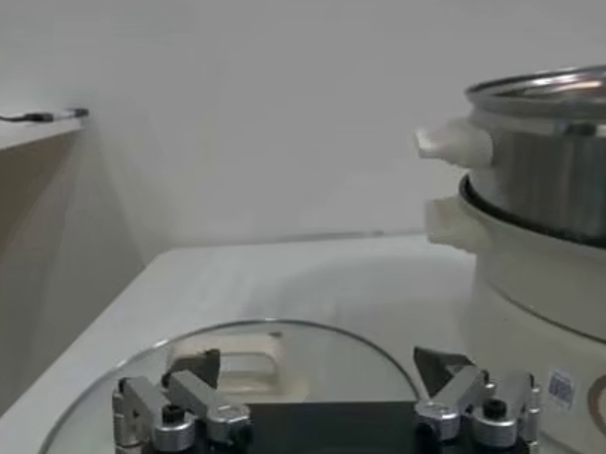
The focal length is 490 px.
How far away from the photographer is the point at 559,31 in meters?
0.601

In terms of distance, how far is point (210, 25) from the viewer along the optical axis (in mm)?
646

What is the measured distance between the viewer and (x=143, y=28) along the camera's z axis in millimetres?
657

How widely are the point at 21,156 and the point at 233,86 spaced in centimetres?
35.3

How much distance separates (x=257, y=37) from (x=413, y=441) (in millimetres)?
594

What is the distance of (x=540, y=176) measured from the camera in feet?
0.873

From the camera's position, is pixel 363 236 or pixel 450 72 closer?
pixel 450 72

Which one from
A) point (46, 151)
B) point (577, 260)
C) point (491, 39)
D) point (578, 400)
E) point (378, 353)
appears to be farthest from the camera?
point (46, 151)

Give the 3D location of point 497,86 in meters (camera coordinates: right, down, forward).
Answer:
(0.160, -0.115, 0.404)

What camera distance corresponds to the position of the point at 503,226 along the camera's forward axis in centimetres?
29.3

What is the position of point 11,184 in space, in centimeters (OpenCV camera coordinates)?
(-46.0, -6.6, 75.1)

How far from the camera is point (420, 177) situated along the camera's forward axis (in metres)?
0.680

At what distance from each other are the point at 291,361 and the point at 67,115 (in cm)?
48.7

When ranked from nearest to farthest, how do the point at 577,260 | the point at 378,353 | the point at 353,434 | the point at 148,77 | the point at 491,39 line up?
the point at 353,434 → the point at 577,260 → the point at 378,353 → the point at 491,39 → the point at 148,77

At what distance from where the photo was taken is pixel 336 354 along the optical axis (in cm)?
43.1

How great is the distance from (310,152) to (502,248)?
0.415 metres

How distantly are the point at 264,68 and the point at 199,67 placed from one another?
9.0 centimetres

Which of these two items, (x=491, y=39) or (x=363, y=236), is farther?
(x=363, y=236)

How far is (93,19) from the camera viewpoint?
66.0cm

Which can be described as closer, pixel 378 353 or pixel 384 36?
pixel 378 353

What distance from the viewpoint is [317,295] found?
551mm

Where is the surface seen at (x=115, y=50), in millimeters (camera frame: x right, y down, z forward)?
(-260, -243, 671)

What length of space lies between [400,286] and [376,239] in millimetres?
155
